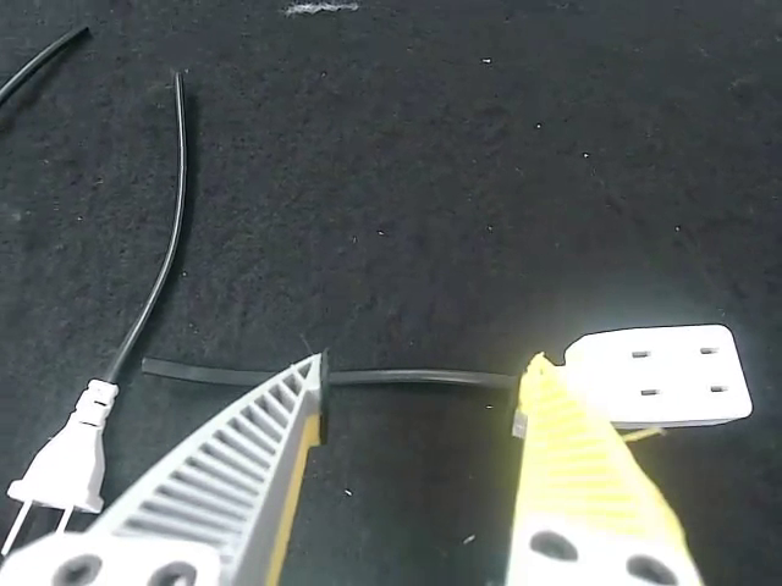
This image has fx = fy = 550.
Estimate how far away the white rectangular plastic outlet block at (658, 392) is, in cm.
16.9
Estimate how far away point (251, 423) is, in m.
0.099
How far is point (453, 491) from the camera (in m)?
0.173
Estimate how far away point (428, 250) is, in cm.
20.8
